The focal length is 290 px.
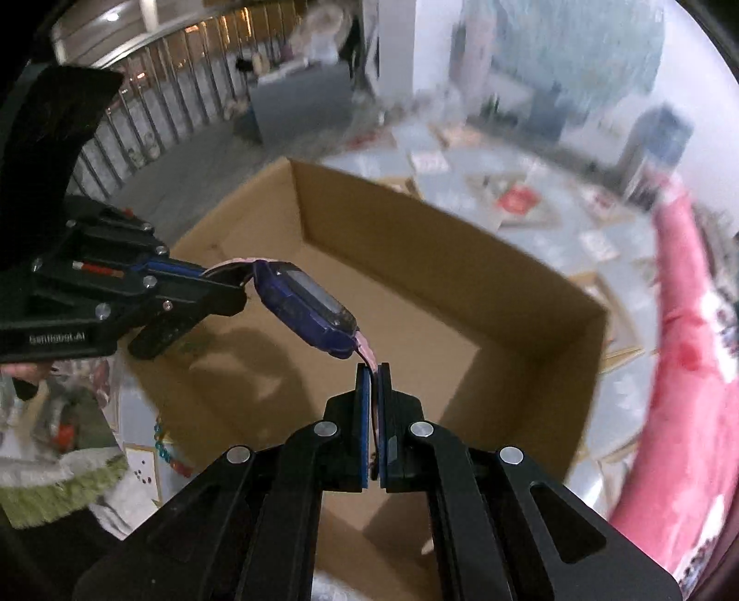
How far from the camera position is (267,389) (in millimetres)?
237

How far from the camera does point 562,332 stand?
0.661ft

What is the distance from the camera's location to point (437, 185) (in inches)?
14.96

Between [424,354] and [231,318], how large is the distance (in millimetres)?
202

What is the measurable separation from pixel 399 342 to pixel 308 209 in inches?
6.58

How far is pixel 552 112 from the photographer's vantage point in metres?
1.286

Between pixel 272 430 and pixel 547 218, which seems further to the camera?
pixel 547 218

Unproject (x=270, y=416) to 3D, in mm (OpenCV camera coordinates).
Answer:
(-96, 99, 224)

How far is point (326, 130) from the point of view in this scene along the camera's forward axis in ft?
4.681

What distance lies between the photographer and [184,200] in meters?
1.180

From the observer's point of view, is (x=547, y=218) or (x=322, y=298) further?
(x=547, y=218)

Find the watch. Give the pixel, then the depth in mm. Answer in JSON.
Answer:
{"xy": [307, 308], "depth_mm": 110}

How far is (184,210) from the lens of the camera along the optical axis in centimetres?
114.1

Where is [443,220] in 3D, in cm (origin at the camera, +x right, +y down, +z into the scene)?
(4.9, -6.4, 20.9)

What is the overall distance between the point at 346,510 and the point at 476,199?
1.300 feet

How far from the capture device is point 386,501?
0.622 ft

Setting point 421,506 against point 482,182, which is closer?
point 421,506

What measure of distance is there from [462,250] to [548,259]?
0.564ft
